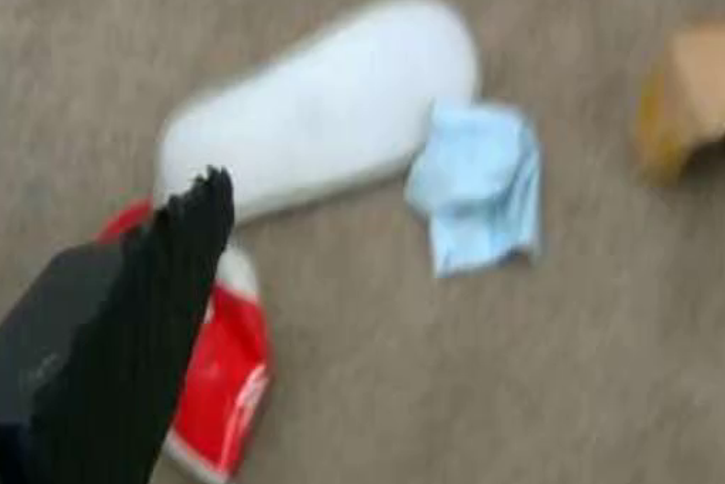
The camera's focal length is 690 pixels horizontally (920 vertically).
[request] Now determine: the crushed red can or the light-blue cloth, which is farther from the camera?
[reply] The light-blue cloth
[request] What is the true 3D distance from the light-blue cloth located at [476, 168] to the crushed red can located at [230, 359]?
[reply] About 0.195 m
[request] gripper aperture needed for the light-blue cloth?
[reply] About 0.098 m
